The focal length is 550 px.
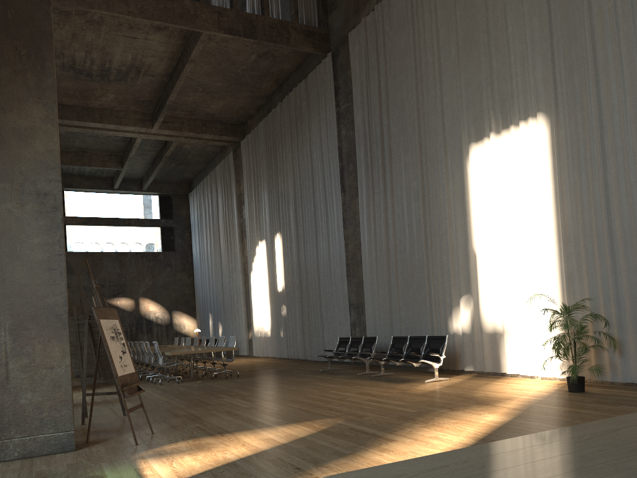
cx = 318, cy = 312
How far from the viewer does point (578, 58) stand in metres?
8.35

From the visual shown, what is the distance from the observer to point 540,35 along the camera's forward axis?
895 cm

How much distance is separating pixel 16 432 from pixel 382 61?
1118 cm

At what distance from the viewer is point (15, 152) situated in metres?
5.73

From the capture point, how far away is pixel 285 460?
4.86 metres

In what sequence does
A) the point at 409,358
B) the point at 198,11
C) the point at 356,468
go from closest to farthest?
the point at 356,468 → the point at 409,358 → the point at 198,11

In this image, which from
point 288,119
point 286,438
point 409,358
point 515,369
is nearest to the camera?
point 286,438

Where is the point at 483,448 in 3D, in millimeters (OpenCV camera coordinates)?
(1058, 871, 3515)

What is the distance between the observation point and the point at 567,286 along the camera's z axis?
339 inches

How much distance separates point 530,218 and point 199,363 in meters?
14.3

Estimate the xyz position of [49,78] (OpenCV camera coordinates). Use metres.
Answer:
(-2.91, -2.53, 5.90)

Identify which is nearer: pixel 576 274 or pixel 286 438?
pixel 286 438

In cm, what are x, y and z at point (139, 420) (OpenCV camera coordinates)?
(-251, 151, 769)

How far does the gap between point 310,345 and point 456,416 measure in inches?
425

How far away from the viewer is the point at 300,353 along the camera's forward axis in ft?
58.3

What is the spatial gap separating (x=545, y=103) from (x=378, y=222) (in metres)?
5.11

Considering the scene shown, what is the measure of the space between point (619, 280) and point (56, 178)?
7544 mm

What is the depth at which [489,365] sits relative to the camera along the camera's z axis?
10.3 metres

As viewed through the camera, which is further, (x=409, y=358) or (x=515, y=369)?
(x=409, y=358)

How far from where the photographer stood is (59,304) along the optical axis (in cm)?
585

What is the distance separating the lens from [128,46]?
1549cm

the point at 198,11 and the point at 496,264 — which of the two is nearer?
the point at 496,264

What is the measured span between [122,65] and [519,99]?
12.4 meters
